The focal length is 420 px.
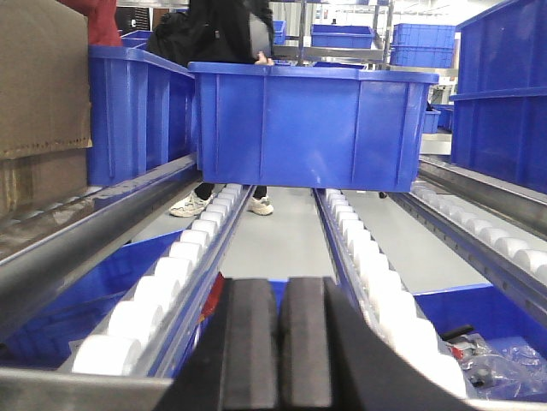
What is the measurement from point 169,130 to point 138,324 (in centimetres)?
53.6

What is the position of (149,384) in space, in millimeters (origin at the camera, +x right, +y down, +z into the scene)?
(-45, 71, 157)

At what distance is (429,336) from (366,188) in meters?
0.391

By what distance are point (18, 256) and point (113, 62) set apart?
1.027ft

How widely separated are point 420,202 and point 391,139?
0.325ft

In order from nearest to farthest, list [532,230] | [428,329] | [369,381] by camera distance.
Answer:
[369,381], [428,329], [532,230]

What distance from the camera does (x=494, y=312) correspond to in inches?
41.63

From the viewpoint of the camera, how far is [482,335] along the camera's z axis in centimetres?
105.0

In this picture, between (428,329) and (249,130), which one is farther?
(249,130)

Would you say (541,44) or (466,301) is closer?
(541,44)

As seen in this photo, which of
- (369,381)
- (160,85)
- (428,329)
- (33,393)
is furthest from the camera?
(160,85)

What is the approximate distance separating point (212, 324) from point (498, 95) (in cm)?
81.3

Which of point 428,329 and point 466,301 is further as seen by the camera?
point 466,301

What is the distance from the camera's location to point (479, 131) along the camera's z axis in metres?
0.833

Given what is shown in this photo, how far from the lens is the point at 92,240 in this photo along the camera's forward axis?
367 millimetres

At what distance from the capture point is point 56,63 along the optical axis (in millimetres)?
445

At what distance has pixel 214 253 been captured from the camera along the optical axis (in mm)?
393

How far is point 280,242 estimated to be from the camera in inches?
85.01

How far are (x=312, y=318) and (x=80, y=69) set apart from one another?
0.496 m

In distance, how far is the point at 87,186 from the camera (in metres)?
0.561

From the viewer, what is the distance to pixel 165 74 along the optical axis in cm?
66.9

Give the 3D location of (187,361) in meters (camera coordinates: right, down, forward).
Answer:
(-0.016, 0.033, 0.081)

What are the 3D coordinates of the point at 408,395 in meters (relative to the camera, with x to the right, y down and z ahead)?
(0.021, 0.032, 0.066)
